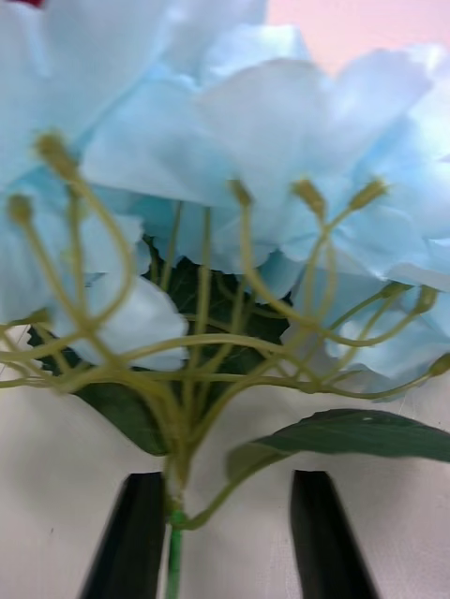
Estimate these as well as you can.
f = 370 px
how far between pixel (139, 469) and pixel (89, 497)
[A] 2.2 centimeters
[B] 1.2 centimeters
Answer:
A
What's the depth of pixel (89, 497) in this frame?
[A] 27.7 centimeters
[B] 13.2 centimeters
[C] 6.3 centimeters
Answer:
B
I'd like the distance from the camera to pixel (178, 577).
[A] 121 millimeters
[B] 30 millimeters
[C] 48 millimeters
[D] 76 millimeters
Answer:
A
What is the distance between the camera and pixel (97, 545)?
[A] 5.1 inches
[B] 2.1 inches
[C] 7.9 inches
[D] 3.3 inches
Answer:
A
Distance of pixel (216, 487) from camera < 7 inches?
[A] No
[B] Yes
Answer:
B
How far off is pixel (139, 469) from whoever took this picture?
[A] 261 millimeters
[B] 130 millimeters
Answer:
B
